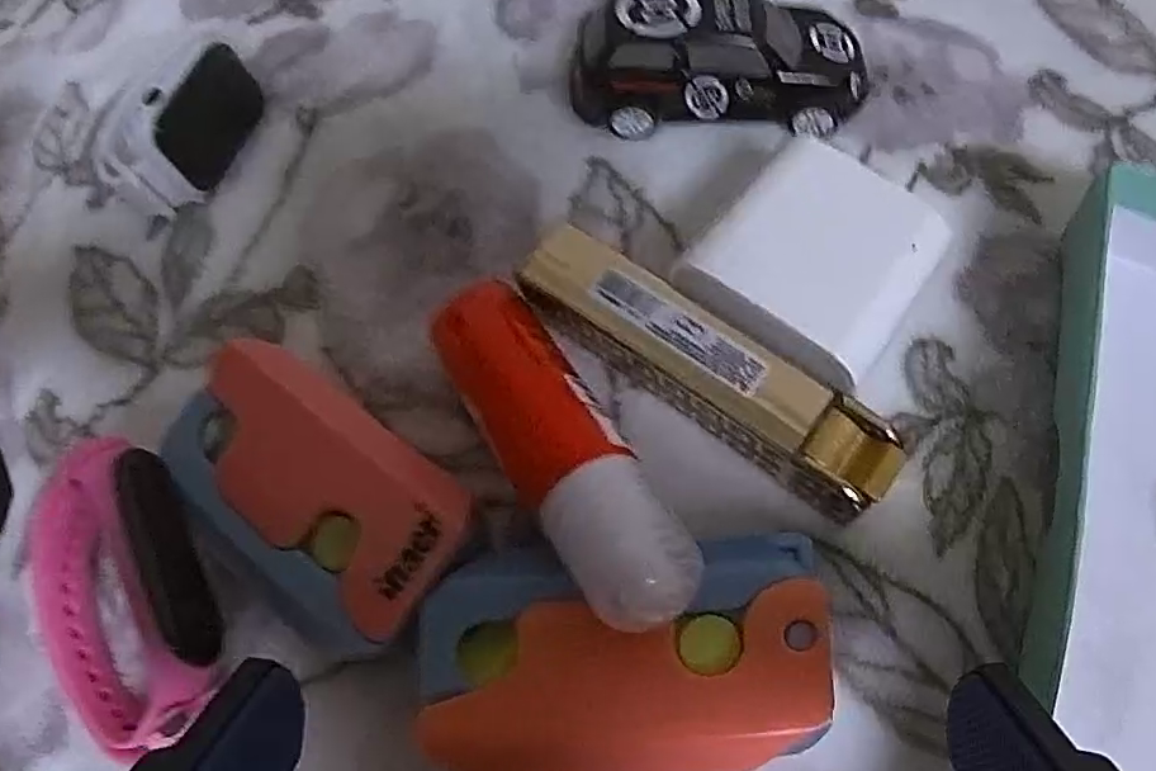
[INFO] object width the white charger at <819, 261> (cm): 3.8
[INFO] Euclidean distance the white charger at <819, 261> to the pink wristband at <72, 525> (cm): 16.3
